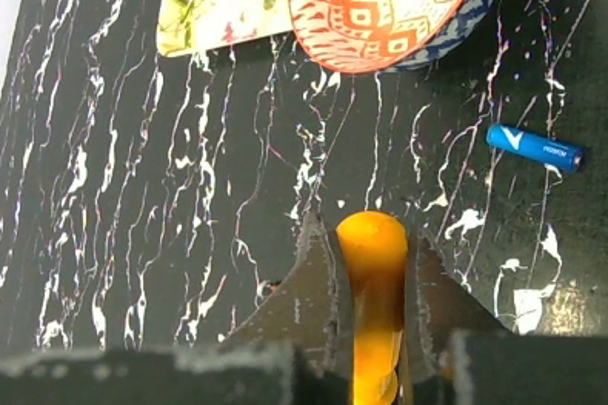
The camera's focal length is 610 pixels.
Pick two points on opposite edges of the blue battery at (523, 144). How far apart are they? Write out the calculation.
Physical span ≈ 4.4 cm
Endpoints: (487, 134), (581, 161)
Span in the image = √((581 - 487)² + (161 - 134)²) = 98 px
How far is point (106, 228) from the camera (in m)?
0.489
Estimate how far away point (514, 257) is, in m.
0.264
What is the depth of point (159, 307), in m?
0.424
